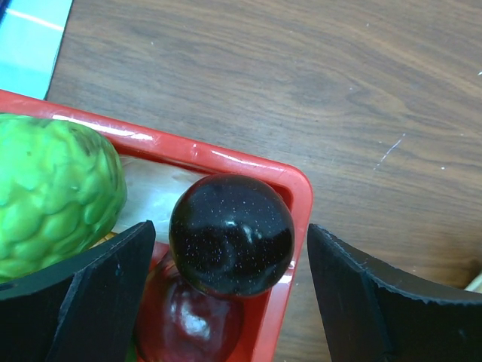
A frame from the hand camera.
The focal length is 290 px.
> The red apple left of the gripper?
yes
> Distance between end-effector fingertips and the bumpy green fruit located at (64, 188)? Give it in centimetres.
7.5cm
> At what distance from the camera does the red apple appear? Give it in centimetres.
16.7cm
